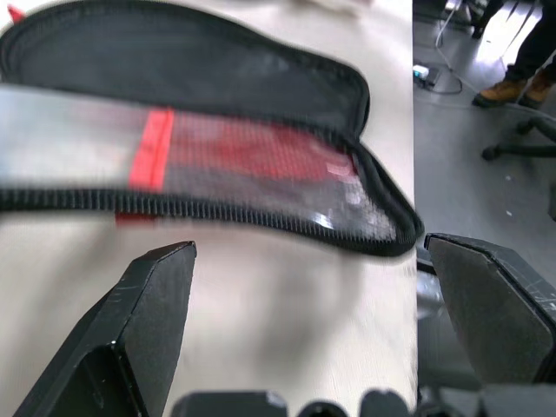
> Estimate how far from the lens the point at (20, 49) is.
22.2 centimetres
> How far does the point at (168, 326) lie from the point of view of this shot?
8.0 centimetres
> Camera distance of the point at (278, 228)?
11.3 centimetres
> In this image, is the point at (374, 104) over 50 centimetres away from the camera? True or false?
false
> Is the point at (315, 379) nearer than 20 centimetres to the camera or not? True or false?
true
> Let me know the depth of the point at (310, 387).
13.2 centimetres
